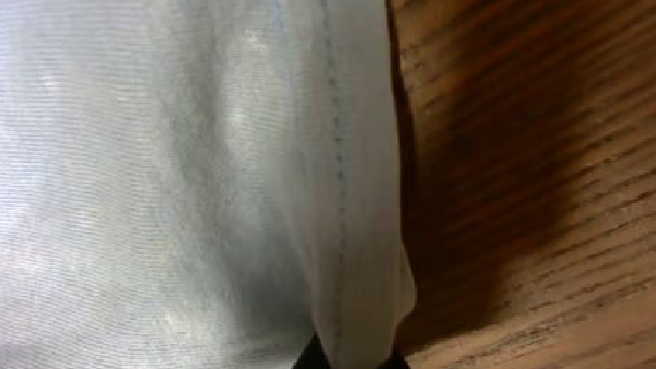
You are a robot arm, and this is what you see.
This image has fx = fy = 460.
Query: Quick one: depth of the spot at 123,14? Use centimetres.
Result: about 7.3 centimetres
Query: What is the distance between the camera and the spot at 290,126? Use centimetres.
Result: about 7.3 centimetres
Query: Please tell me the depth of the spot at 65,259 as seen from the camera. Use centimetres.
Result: about 9.5 centimetres
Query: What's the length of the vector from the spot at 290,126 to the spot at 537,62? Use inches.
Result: about 1.5 inches
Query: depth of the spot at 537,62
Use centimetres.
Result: about 6.7 centimetres
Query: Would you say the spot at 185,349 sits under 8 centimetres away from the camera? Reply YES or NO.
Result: NO
